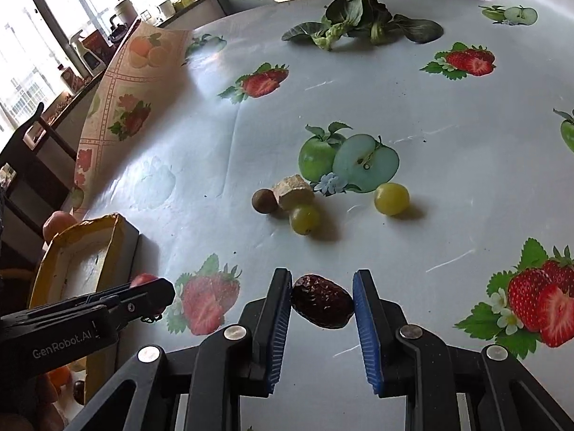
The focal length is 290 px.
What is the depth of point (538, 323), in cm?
12.6
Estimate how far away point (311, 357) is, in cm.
16.9
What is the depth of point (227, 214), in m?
0.271
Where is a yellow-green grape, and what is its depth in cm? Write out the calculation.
Location: (392, 198)
Edges: (374, 199), (409, 199)
Span in pixels = 409 - 374 = 35 px
Physical span ≈ 2.6 cm
Depth = focal length · physical span / span in pixels = 290 · 2.6 / 35 = 21.5 cm
